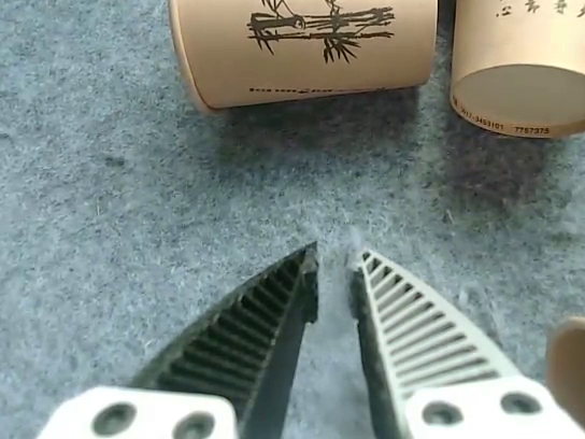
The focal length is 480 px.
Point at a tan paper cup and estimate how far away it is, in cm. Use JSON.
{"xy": [287, 13], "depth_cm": 16.0}
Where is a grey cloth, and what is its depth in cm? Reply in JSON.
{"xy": [144, 202], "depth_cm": 20.4}
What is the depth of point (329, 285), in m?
0.179
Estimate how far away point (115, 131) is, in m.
0.221
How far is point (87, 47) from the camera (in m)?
0.244
